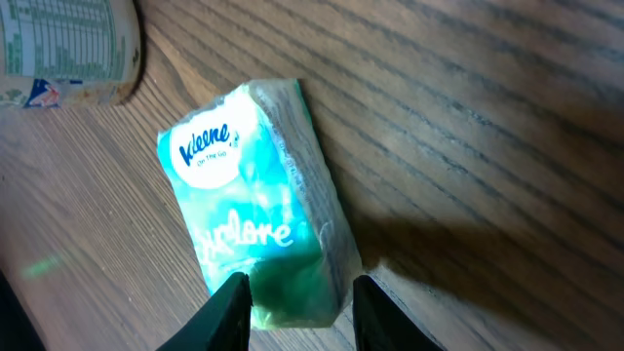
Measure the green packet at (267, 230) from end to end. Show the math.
Physical span ≈ 7.1 cm
Opposite edges: (220, 96), (302, 327)
Apparent span = √((302 − 220)² + (327 − 96)²) = 245 px
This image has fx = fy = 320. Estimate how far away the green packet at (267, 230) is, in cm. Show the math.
Depth = focal length × physical span / apparent span = 320 × 7.1 / 245 = 9.3 cm
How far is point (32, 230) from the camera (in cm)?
27.7
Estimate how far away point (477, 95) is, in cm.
8.2
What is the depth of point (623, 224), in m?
0.07
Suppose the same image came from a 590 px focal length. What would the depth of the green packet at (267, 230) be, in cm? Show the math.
Depth = focal length × physical span / apparent span = 590 × 7.1 / 245 = 17.1 cm
